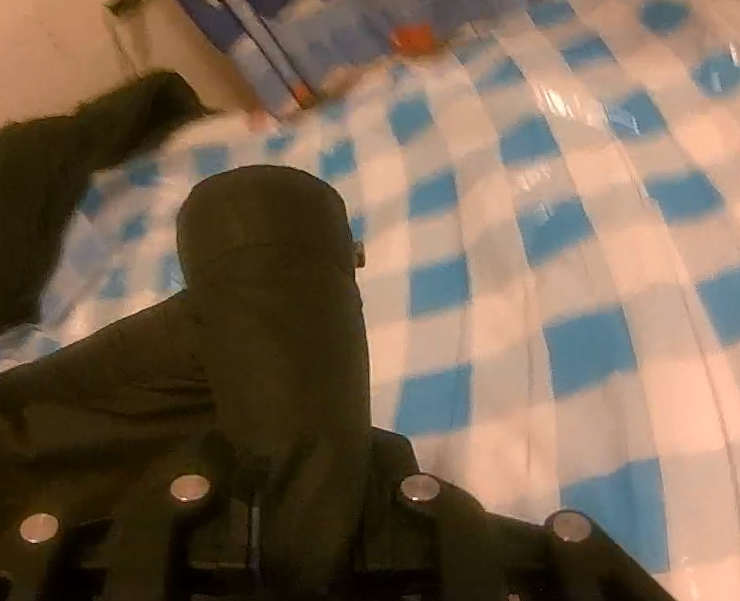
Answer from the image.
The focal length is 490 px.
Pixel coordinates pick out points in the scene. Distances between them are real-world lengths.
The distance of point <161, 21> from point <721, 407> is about 46 in.
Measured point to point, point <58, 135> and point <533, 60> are 33 in apart.
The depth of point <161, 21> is 36 in.
